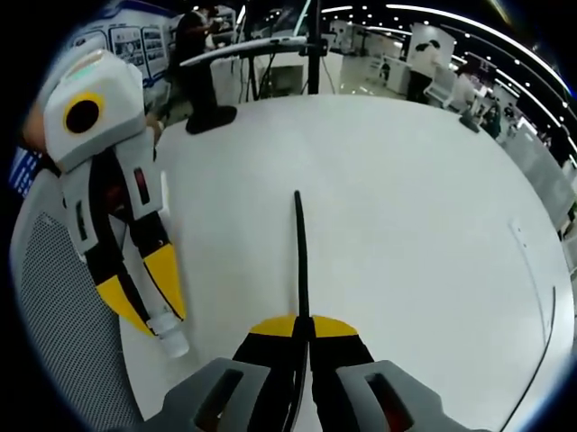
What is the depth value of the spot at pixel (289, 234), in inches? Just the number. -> 7
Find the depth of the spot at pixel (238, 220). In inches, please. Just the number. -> 7
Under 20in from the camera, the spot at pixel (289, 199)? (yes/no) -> Yes
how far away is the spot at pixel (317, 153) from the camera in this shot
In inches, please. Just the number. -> 9
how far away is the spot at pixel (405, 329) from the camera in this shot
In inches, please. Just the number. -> 5
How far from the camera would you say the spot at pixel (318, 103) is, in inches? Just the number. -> 14
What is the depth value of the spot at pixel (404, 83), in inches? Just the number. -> 95
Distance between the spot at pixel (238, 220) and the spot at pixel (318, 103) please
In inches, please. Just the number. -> 13
